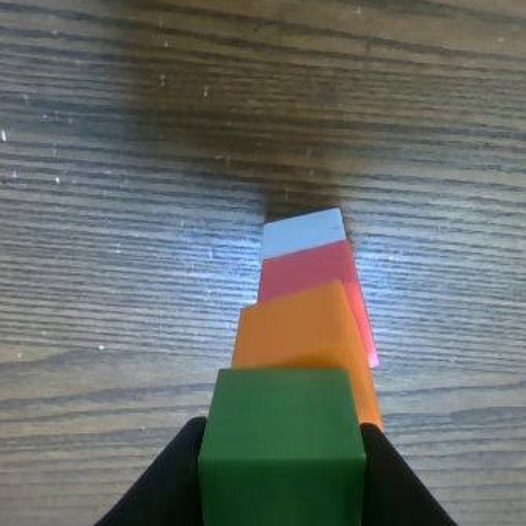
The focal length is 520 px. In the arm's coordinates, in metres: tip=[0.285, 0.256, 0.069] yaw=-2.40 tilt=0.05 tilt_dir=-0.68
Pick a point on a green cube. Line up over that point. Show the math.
Green cube: pixel (277, 420)
Where the gripper would land: (288, 433)
Error right in the picture: about -0.002 m
Error up in the picture: about 0.011 m
Picture right, in the arm's axes = (cos(yaw), sin(yaw)) = (cos(-2.40), sin(-2.40)) = (-0.737, -0.675)
Picture up, in the arm's axes = (-sin(yaw), cos(yaw)) = (0.675, -0.737)
Move = error right * picture right + error up * picture up = -0.002 * (-0.737, -0.675) + 0.011 * (0.675, -0.737) = (0.009, -0.007) m
New position = tip + move = (0.285, 0.256) + (0.009, -0.007) = (0.294, 0.249) m
Length of the move = sqrt(0.009^2 + (-0.007)^2) = 0.011 m
Already lined up (within 0.02 m)? 0.011 < 0.02, so yes
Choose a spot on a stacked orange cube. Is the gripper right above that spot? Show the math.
Stacked orange cube: pixel (297, 336)
Where the gripper would land: (288, 433)
Error right in the picture: about 0.002 m
Error up in the picture: about 0.012 m
Picture right, in the arm's axes = (cos(yaw), sin(yaw)) = (cos(-2.40), sin(-2.40)) = (-0.737, -0.675)
Picture up, in the arm's axes = (-sin(yaw), cos(yaw)) = (0.675, -0.737)
Move = error right * picture right + error up * picture up = 0.002 * (-0.737, -0.675) + 0.012 * (0.675, -0.737) = (0.007, -0.010) m
New position = tip + move = (0.285, 0.256) + (0.007, -0.010) = (0.292, 0.246) m
Length of the move = sqrt(0.007^2 + (-0.010)^2) = 0.012 m
Lined up (within 0.02 m)? 0.012 < 0.02, so yes
